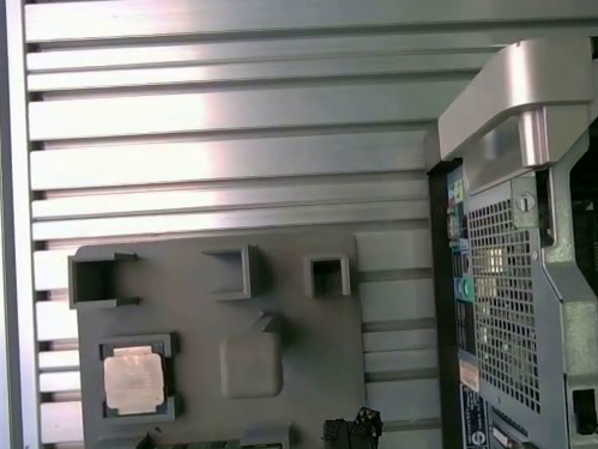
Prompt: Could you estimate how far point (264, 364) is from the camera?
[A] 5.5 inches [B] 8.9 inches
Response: [B] 8.9 inches

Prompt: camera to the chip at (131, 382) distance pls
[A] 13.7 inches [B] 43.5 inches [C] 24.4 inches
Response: [A] 13.7 inches

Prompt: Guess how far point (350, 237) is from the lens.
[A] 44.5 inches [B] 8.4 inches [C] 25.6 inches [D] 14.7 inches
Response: [D] 14.7 inches

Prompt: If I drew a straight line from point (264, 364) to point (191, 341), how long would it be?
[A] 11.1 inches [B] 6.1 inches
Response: [B] 6.1 inches

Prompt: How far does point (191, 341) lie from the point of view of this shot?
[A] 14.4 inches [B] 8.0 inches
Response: [A] 14.4 inches

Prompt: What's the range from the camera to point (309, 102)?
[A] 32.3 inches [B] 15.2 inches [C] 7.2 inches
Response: [B] 15.2 inches

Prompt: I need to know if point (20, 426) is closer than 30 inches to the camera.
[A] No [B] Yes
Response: [B] Yes

